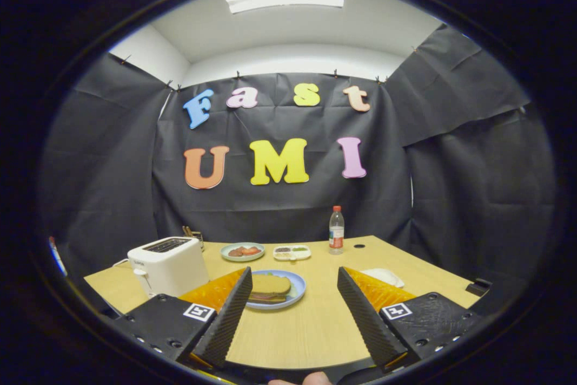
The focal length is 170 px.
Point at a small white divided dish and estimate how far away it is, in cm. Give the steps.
Location: (292, 252)
Edges: (272, 253), (311, 253)
Apparent size = 311 - 272 = 39 px
True size: about 16.2 cm
Depth = focal length * true size / apparent size = 170 * 16.2 / 39 = 70.6 cm
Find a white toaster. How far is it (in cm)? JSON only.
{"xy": [168, 265], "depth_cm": 24.8}
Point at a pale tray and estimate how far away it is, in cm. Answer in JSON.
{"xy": [384, 275], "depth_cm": 38.4}
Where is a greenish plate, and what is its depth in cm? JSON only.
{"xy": [241, 252], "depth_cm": 69.0}
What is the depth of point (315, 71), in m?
1.06
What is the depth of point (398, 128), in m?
1.05
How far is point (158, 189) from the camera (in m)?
0.91
